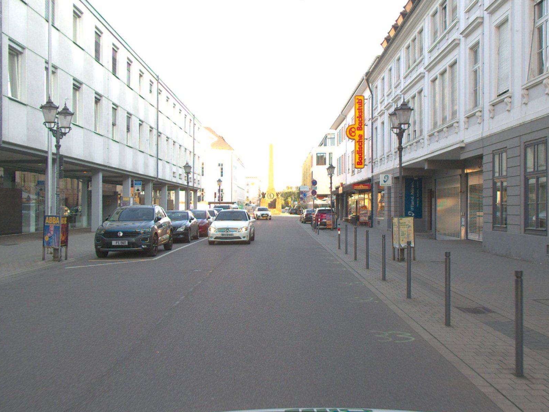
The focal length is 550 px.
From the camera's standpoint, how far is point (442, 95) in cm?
2468

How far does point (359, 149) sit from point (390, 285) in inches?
1379

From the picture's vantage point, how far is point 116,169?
34.8 m

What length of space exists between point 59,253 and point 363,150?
106 feet

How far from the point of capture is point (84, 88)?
2887 cm

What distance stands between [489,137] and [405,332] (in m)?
13.6

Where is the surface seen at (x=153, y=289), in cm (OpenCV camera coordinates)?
(-221, 146, 1031)

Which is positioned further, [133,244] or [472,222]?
[472,222]

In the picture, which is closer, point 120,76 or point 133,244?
point 133,244

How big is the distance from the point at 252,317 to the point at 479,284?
222 inches

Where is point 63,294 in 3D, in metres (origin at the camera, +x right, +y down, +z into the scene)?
(-3.77, 1.51, 10.14)

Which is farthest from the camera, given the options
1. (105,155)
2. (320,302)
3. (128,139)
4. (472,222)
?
(128,139)

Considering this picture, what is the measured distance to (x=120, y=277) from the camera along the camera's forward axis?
1225 cm

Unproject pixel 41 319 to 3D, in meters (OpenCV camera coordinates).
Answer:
(-3.17, 1.47, 7.71)

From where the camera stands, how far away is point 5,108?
20.7m

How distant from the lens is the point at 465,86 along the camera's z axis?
69.1 feet

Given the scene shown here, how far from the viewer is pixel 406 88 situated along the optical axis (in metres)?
30.7

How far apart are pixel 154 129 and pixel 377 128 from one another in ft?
58.2

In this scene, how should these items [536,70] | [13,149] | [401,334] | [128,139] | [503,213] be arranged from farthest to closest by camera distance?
[128,139] → [13,149] → [503,213] → [536,70] → [401,334]

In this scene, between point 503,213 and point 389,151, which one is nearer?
point 503,213

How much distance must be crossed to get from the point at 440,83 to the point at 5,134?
17.9m

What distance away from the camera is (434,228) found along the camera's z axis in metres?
32.1

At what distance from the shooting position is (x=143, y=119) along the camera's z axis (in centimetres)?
4110
